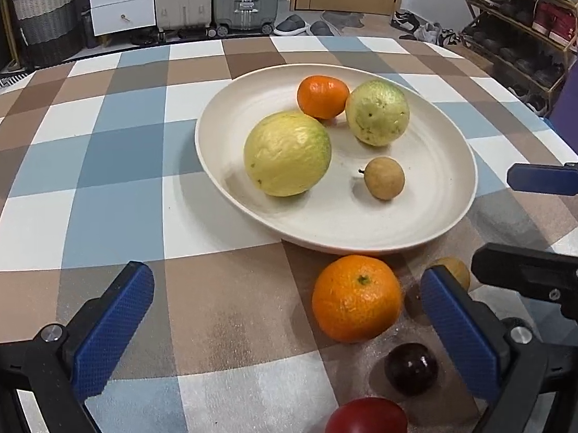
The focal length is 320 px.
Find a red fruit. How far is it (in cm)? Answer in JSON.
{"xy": [366, 432], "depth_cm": 9.6}
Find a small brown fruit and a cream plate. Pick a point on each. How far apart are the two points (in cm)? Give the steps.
Small brown fruit: at (384, 173), depth ≈ 21.5 cm
Cream plate: at (337, 215), depth ≈ 21.7 cm
Offset in the image plane ≈ 4.3 cm
Depth offset = 21.7 - 21.5 = 0.2 cm
Straight-line distance = √(offset in the image plane² + depth offset²) = √(4.3² + 0.2²) = 4.3 cm
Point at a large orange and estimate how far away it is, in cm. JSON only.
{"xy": [357, 296], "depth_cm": 14.0}
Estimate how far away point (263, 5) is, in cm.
183.3
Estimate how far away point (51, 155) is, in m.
0.239
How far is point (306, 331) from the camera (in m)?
0.159
